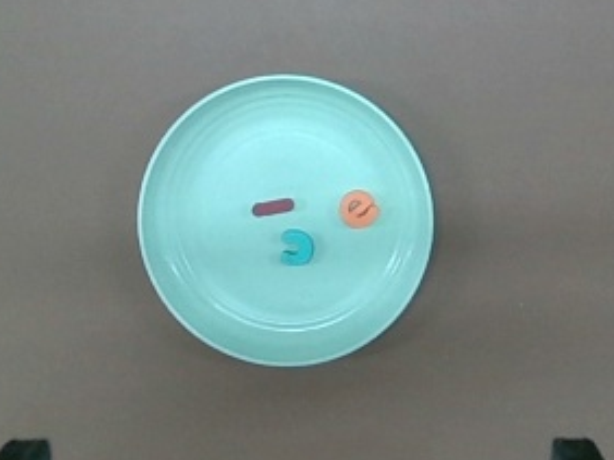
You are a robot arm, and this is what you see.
From this vantage point, how far off is the round pale mint-green plate?
[A] 367 millimeters
[B] 576 millimeters
Answer: B
will need to grip the round pale mint-green plate, how wide is it
[A] 103 millimeters
[B] 196 millimeters
[C] 54 millimeters
Answer: B
